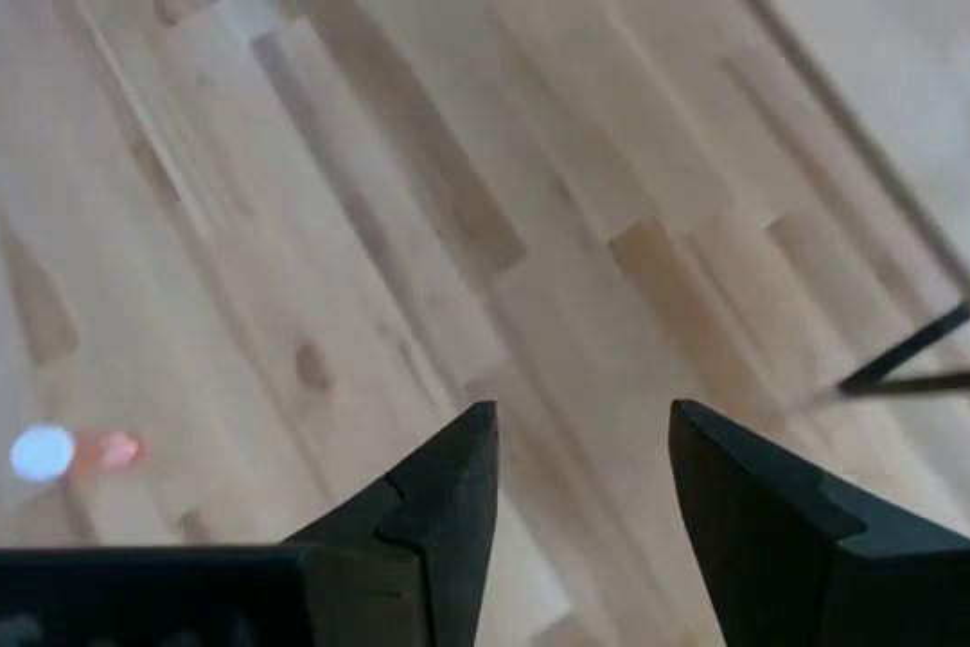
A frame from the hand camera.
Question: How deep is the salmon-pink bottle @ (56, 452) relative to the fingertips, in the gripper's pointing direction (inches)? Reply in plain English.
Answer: Looking down the gripper's axis, the fingertips are behind the salmon-pink bottle @ (56, 452) by 6.0 inches.

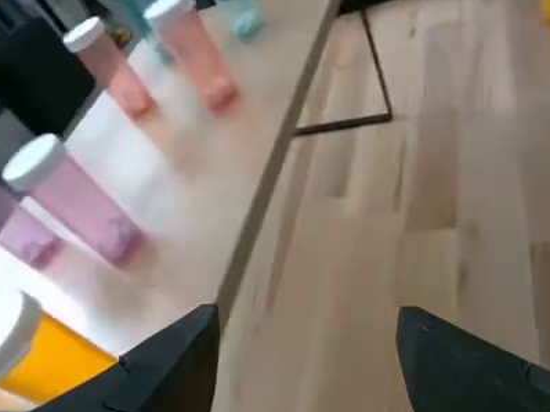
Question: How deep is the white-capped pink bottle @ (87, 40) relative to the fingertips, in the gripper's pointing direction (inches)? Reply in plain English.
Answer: Looking down the gripper's axis, the fingertips are behind the white-capped pink bottle @ (87, 40) by 8.0 inches.

